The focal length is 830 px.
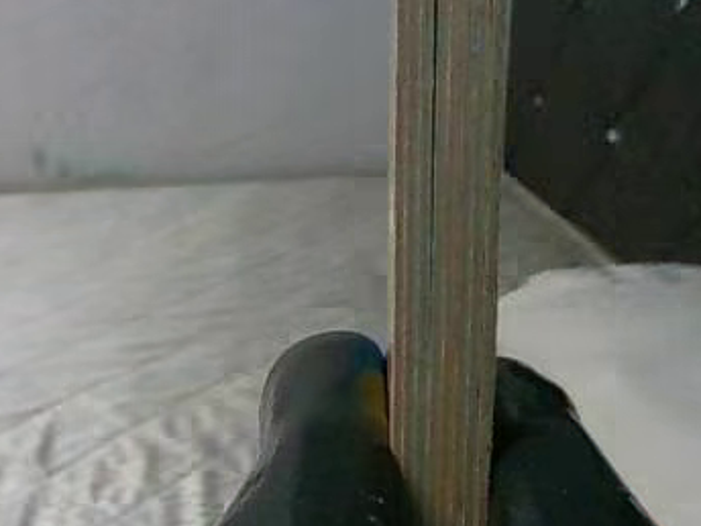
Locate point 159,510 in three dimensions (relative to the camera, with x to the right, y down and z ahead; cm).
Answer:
(-15.8, 20.4, 66.9)

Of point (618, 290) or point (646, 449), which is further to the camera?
point (618, 290)

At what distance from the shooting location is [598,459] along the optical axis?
0.232 feet

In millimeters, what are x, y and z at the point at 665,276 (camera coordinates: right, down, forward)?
(292, 13, 767)

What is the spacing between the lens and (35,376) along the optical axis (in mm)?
876

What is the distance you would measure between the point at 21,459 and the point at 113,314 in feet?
0.974

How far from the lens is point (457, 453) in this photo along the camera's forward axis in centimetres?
7.1

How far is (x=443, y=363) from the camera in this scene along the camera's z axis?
0.237 ft

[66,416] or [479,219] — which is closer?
[479,219]

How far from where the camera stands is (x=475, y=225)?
0.247 feet

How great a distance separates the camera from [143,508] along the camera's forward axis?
0.671 metres

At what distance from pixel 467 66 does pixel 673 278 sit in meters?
0.738

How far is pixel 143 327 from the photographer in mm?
982

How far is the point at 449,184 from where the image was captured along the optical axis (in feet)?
0.248

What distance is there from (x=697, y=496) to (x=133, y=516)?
432 millimetres

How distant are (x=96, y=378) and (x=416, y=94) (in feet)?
2.792

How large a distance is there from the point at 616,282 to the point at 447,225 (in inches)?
29.23

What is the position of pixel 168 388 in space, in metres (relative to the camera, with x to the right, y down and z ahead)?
(-0.189, 0.131, 0.852)

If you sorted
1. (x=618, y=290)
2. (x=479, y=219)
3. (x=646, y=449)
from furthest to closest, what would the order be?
(x=618, y=290)
(x=646, y=449)
(x=479, y=219)

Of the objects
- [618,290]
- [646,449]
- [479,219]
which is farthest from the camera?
[618,290]

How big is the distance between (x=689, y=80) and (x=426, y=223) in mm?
992

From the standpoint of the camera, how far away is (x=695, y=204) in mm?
965
